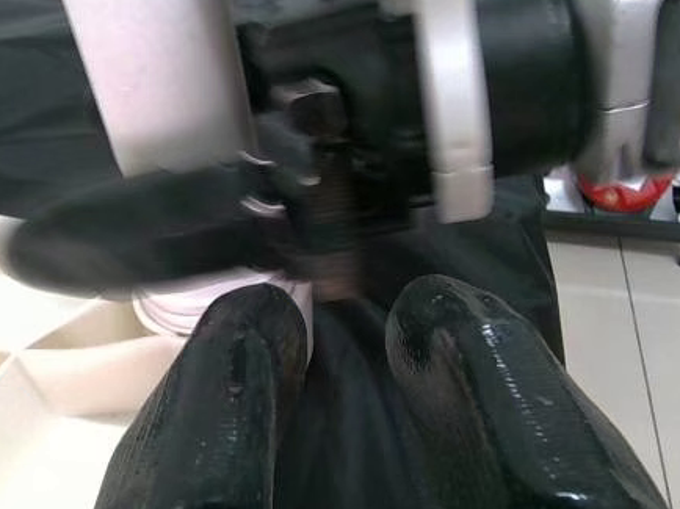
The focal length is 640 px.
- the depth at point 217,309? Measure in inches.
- Maybe 3.5 inches.
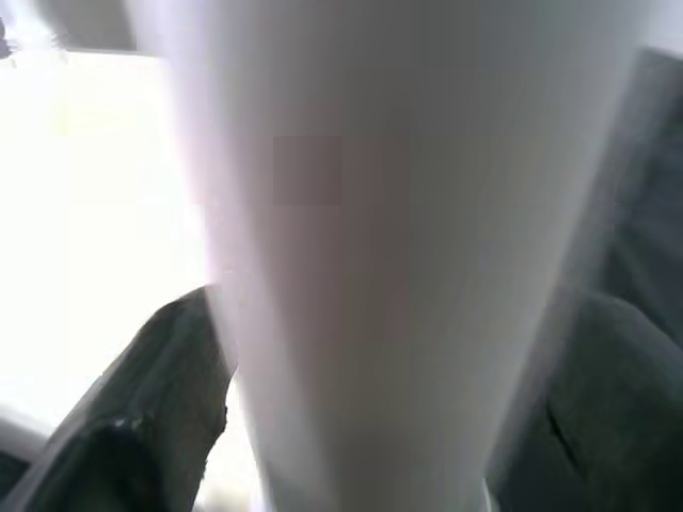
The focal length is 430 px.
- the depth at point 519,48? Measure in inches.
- Maybe 1.6 inches.
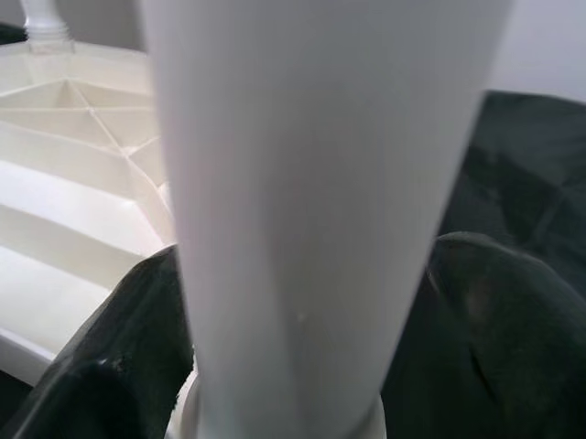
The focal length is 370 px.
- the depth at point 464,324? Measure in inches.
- Maybe 3.1 inches.
